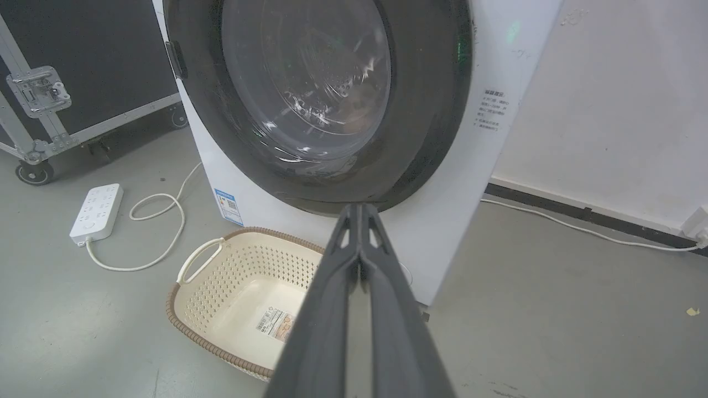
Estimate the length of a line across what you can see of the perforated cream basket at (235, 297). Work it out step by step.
Real size ≈ 25.2 cm
Opposite edges: (212, 353), (265, 228)
Apparent size = √((265 − 212)² + (353 − 228)²) = 136 px
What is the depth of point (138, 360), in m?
0.514
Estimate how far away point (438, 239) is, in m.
0.470
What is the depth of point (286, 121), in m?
0.510
